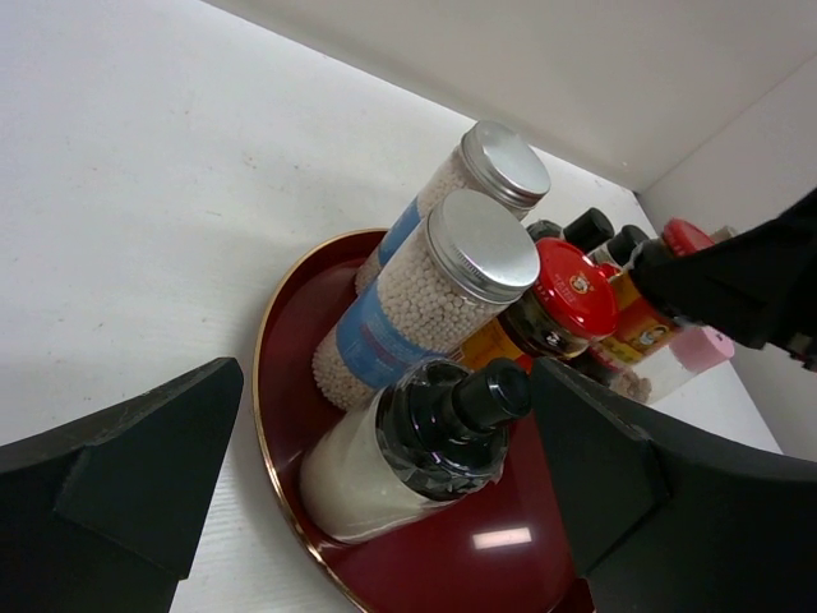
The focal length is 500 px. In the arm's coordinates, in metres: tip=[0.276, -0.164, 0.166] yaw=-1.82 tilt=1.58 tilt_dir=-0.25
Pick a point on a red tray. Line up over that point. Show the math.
Red tray: pixel (492, 554)
Where the gripper would land: (228, 513)
Offset right in the image ≈ 0.167 m
Offset up in the image ≈ 0.001 m
Image right, in the arm's axes = (cos(yaw), sin(yaw)) = (cos(-1.82), sin(-1.82)) = (-0.247, -0.969)
Image up, in the arm's axes = (-sin(yaw), cos(yaw)) = (0.969, -0.247)
Move = offset right × image right + offset up × image up = 0.167 × (-0.247, -0.969) + 0.001 × (0.969, -0.247) = (-0.040, -0.162) m
New position = tip + move = (0.276, -0.164) + (-0.040, -0.162) = (0.236, -0.326) m
Distance to move = √((-0.040)² + (-0.162)²) = 0.167 m
Lined up before moving (within 0.02 m)? 0.167 ≥ 0.02, so no
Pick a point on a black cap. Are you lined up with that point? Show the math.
Black cap: pixel (591, 230)
Where the gripper would land: (228, 513)
Offset right in the image ≈ 0.157 m
Offset up in the image ≈ 0.166 m
Image right, in the arm's axes = (cos(yaw), sin(yaw)) = (cos(-1.82), sin(-1.82)) = (-0.247, -0.969)
Image up, in the arm's axes = (-sin(yaw), cos(yaw)) = (0.969, -0.247)
Move = offset right × image right + offset up × image up = 0.157 × (-0.247, -0.969) + 0.166 × (0.969, -0.247) = (0.122, -0.193) m
New position = tip + move = (0.276, -0.164) + (0.122, -0.193) = (0.398, -0.357) m
Distance to move = √(0.122² + (-0.193)²) = 0.228 m
Lined up (within 0.02 m)? 0.228 ≥ 0.02, so no
